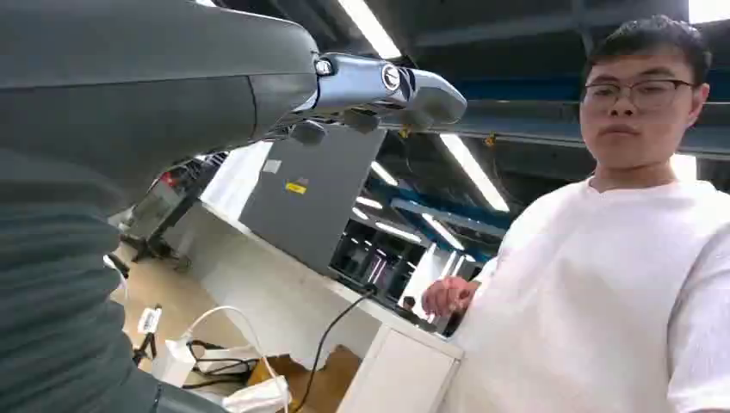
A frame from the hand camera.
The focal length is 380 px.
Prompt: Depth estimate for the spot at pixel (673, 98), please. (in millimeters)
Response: Roughly 527 millimeters.

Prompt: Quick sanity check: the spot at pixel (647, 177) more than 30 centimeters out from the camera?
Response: Yes.

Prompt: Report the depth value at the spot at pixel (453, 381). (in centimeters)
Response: Roughly 61 centimeters.

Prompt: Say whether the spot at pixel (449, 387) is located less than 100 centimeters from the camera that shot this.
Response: Yes.

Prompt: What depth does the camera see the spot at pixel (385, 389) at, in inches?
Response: Roughly 20 inches.

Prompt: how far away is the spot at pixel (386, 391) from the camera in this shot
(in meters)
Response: Roughly 0.51 meters.

